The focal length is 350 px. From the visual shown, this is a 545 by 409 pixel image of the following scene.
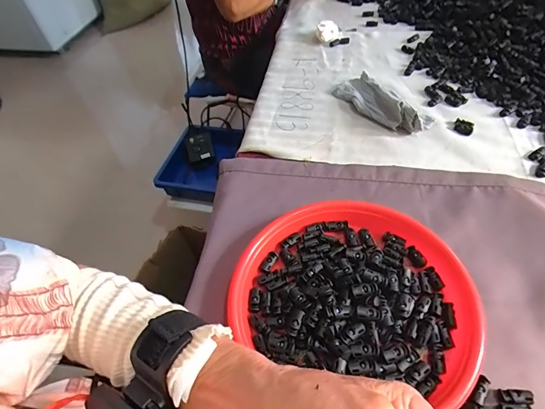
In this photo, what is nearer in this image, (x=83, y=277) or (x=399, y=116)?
(x=83, y=277)

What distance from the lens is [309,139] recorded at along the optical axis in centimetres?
58.1

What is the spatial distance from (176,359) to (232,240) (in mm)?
251

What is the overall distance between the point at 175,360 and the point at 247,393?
5.3 cm

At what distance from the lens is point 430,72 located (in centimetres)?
65.8

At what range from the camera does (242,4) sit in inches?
31.89

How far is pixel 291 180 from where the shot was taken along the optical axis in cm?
51.6

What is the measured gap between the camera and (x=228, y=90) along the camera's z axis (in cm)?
109.8

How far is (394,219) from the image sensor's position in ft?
1.42

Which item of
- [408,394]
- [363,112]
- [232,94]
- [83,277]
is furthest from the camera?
[232,94]

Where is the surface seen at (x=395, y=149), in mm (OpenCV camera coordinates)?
(193, -87, 544)

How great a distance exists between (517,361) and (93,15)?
216.6 centimetres

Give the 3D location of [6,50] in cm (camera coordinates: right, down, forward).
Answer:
(-141.6, -82.0, 184.9)

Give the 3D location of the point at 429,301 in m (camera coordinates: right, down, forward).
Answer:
(0.171, 0.105, 0.379)

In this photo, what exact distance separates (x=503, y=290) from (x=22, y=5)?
224.3 centimetres

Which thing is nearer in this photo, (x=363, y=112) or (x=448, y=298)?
(x=448, y=298)

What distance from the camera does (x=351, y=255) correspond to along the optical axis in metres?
0.41

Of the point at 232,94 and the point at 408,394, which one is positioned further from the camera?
the point at 232,94

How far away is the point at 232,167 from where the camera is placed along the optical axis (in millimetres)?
545

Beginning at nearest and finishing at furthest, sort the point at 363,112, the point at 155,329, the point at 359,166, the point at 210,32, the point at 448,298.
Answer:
the point at 155,329 → the point at 448,298 → the point at 359,166 → the point at 363,112 → the point at 210,32

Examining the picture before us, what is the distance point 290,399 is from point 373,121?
1.646 ft

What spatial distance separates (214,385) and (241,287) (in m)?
0.19

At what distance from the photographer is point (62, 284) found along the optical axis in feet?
0.84
